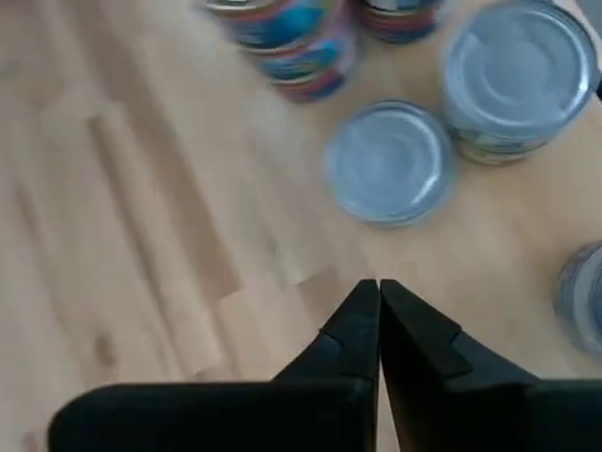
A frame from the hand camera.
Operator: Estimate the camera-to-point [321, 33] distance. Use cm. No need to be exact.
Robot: 25 cm
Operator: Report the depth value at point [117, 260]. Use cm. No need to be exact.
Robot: 41 cm
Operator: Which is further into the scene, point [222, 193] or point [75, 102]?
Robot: point [75, 102]
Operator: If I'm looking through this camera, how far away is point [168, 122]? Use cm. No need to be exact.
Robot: 41 cm
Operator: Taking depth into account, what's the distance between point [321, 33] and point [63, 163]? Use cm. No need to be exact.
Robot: 33 cm
